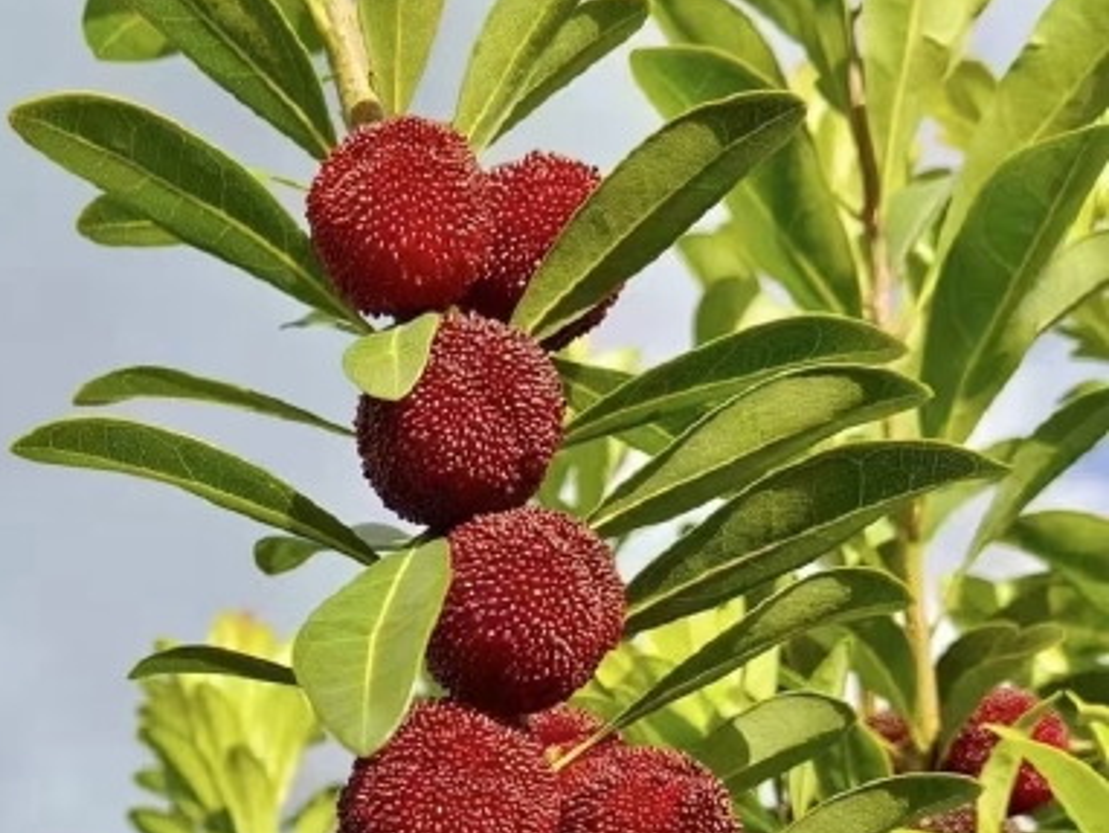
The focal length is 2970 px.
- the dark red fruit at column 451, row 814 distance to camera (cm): 36.8
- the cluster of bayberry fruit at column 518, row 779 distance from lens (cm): 37.5
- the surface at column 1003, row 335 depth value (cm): 47.7
